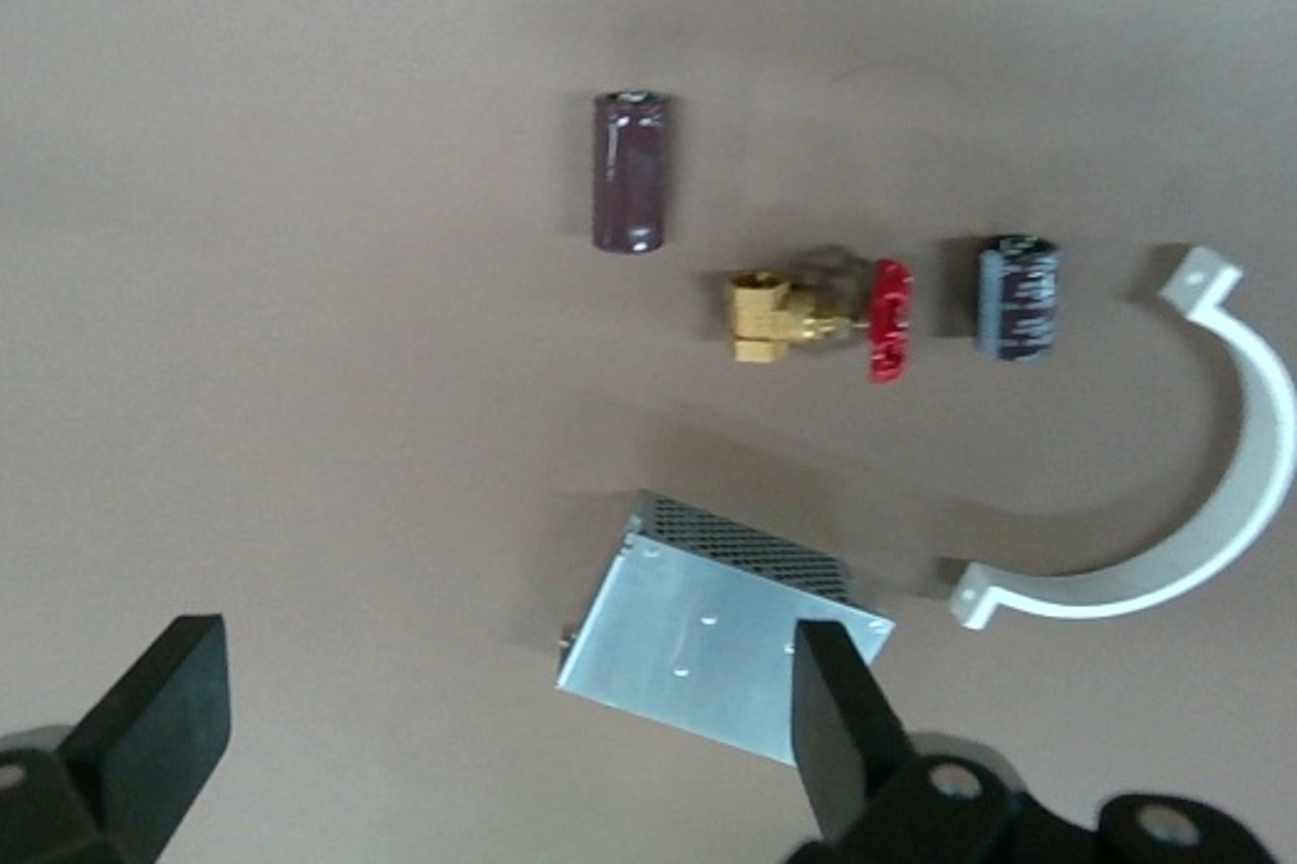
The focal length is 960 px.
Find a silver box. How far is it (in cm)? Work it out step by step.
Pixel: (726, 627)
Edges: (693, 730), (765, 532)
Apparent span = √((765 - 693)² + (730 - 532)²) = 211 px
Physical span ≈ 10.3 cm
Distance from the camera = focal length × physical span / apparent span = 960 × 10.3 / 211 = 46.9 cm
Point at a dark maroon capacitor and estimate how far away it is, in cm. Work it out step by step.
Pixel: (632, 169)
Edges: (633, 92), (633, 253)
Apparent span = 253 - 92 = 161 px
Physical span ≈ 6.4 cm
Distance from the camera = focal length × physical span / apparent span = 960 × 6.4 / 161 = 38.2 cm
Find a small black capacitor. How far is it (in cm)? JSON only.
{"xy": [1021, 300], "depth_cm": 38.6}
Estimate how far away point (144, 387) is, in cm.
45.6
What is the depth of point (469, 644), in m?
0.501
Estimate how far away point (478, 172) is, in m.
0.409
